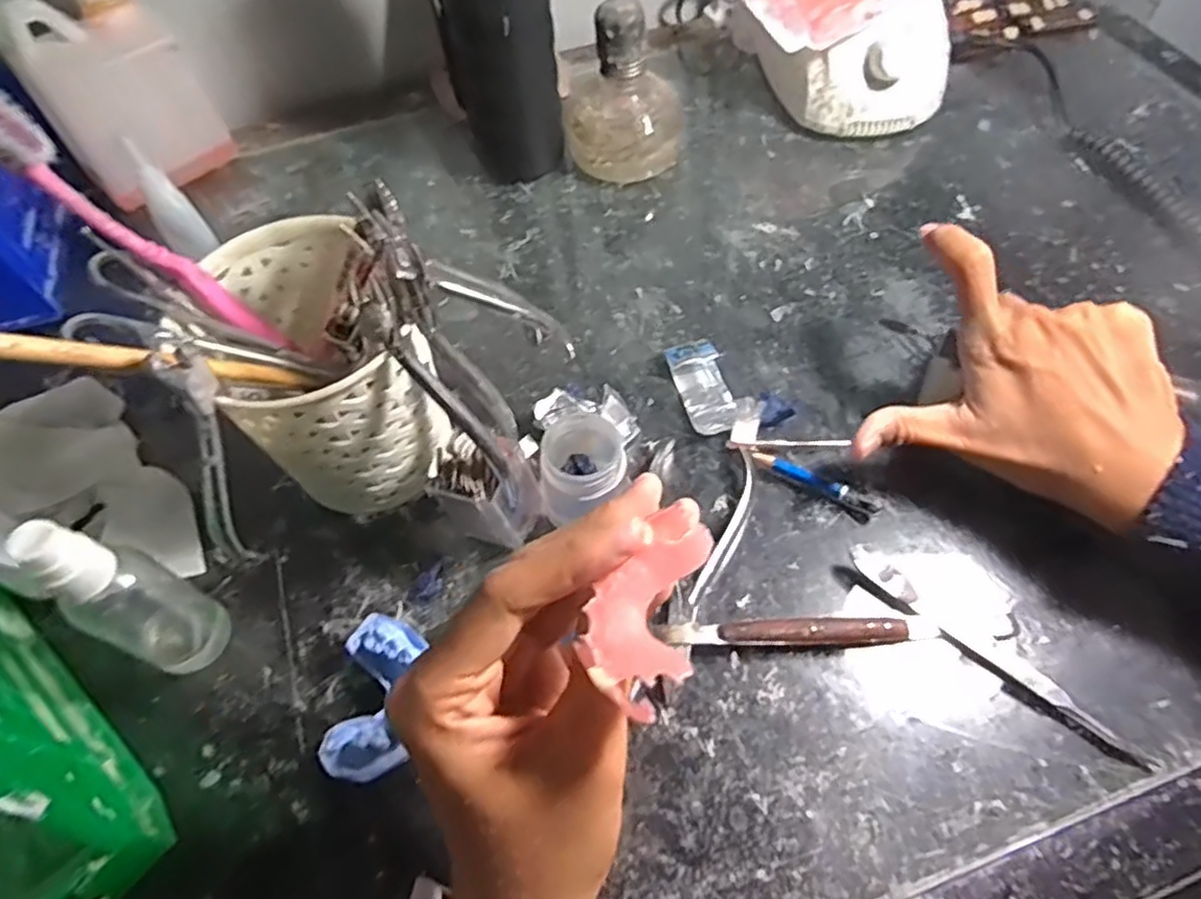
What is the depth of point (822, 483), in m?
0.351
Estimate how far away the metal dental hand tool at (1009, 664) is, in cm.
30.8
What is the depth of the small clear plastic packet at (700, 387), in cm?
38.7
